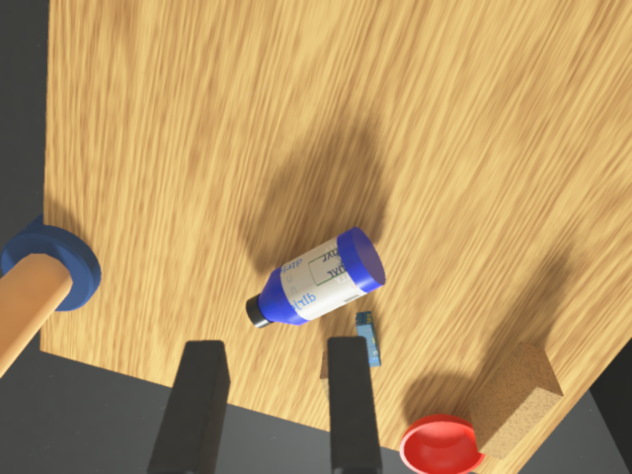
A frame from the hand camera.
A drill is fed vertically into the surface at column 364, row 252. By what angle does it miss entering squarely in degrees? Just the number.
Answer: 90
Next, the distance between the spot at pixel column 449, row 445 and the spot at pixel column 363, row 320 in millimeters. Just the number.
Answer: 211
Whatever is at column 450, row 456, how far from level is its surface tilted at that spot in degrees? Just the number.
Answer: 45
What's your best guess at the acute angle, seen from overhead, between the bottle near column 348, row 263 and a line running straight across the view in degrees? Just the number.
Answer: 34
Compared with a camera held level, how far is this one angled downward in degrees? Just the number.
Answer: 59
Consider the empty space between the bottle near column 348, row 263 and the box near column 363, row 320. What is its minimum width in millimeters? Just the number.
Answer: 37
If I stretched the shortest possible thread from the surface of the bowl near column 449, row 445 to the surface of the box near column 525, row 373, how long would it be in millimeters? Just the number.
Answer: 5
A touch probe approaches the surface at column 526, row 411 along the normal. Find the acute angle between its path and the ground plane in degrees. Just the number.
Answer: 90
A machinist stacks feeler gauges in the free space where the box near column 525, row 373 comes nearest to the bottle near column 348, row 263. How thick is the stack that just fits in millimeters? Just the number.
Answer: 160
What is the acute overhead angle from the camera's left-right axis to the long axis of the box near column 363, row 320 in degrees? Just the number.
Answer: 76
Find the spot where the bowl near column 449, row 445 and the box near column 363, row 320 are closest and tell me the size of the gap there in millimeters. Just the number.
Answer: 87
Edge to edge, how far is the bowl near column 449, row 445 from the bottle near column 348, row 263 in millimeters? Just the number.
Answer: 180
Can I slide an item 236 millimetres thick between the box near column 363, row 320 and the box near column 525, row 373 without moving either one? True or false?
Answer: false
